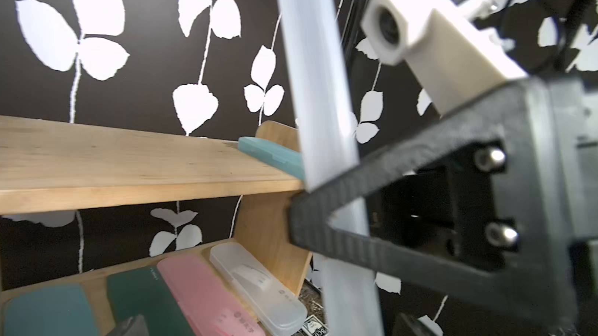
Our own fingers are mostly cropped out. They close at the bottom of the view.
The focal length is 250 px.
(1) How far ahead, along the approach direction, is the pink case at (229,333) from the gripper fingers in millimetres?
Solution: 150 mm or so.
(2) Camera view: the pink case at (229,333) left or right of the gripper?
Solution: Confirmed: left.
